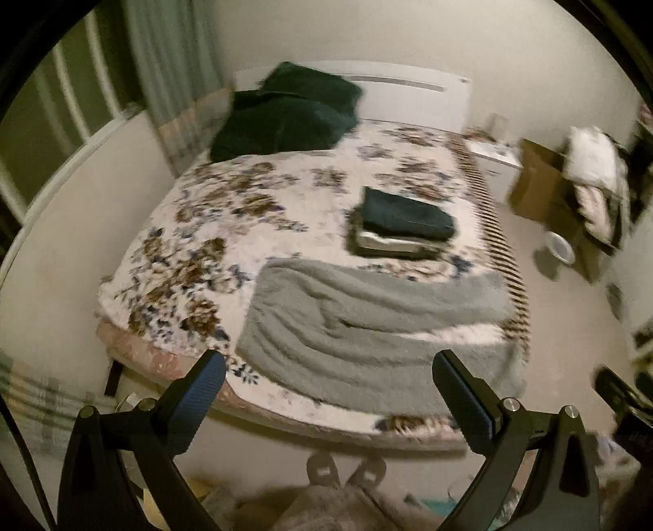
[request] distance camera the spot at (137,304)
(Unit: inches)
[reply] 29.9 in
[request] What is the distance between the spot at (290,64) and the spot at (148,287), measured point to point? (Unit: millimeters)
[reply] 1668 mm
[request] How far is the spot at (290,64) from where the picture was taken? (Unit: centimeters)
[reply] 127.7 cm
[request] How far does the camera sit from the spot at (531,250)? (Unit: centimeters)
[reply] 139.5 cm
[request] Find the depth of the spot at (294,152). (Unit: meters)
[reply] 1.257 m
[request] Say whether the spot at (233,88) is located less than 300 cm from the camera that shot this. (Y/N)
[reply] Y
